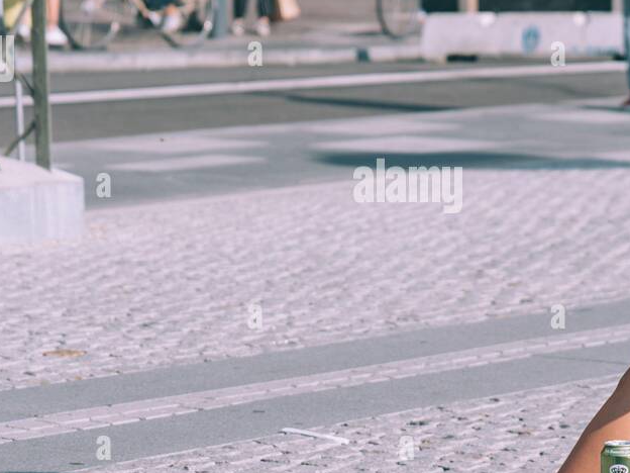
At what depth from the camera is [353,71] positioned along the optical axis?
20.1 meters

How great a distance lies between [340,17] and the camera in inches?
1066

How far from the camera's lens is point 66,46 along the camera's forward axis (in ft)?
69.2

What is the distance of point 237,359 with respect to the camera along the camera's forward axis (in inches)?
301

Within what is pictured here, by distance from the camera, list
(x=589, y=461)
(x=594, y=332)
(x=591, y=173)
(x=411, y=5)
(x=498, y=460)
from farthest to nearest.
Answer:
1. (x=411, y=5)
2. (x=591, y=173)
3. (x=594, y=332)
4. (x=498, y=460)
5. (x=589, y=461)

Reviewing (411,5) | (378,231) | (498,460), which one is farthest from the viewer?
(411,5)

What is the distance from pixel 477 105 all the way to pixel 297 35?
7.14 meters

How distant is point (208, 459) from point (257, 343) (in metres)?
1.70

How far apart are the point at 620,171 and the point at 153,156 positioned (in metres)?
2.71

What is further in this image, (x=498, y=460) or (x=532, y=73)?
(x=532, y=73)

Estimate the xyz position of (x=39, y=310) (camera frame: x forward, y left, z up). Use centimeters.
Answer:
(853, 99, -27)

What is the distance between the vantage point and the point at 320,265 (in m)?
9.63

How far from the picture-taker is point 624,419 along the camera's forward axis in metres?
4.75

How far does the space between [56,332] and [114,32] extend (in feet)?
44.7

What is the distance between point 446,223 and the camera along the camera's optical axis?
1087 centimetres

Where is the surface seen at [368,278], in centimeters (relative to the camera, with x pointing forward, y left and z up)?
(930, -21, -17)

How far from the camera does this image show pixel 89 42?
2114 cm

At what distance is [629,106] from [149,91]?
373 cm

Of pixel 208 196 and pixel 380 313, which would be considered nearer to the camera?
pixel 380 313

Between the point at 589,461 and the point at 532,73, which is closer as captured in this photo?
the point at 589,461

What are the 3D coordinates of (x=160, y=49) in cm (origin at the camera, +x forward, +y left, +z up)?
(2101, 138, 167)

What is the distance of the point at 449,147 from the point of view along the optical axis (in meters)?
14.1

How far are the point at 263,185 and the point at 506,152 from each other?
6.57 ft
